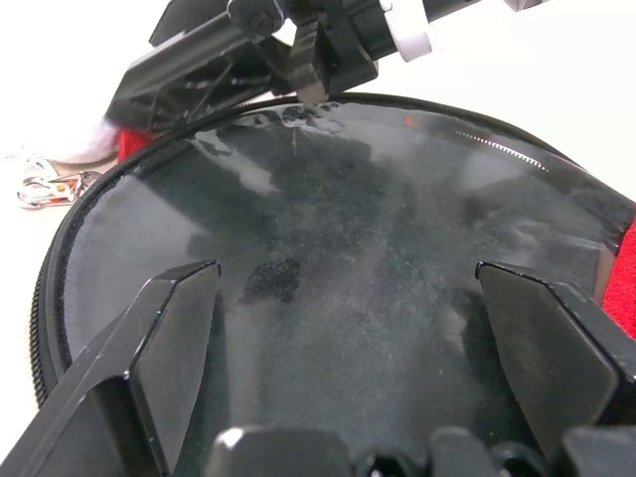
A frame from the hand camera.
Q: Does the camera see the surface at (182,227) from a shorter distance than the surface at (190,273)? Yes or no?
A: no
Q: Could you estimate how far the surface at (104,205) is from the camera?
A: 5.2 in
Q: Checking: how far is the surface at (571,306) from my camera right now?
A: 2.8 in
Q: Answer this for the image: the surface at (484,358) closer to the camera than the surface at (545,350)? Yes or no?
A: no
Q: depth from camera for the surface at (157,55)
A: 4.9 in
